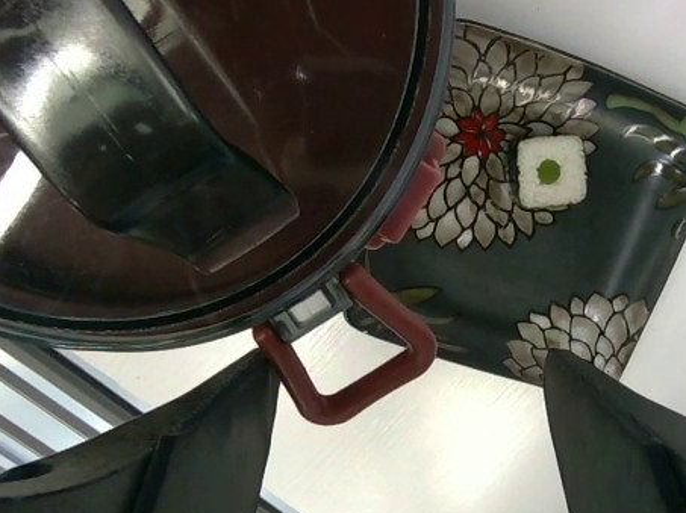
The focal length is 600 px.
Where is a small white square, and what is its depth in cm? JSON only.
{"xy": [553, 176], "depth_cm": 34.6}
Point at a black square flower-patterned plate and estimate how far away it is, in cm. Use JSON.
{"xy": [512, 282], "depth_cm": 38.4}
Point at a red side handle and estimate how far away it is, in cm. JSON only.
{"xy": [321, 407], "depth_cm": 14.5}
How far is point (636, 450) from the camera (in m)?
0.09
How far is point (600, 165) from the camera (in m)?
0.37
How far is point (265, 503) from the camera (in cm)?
42.0
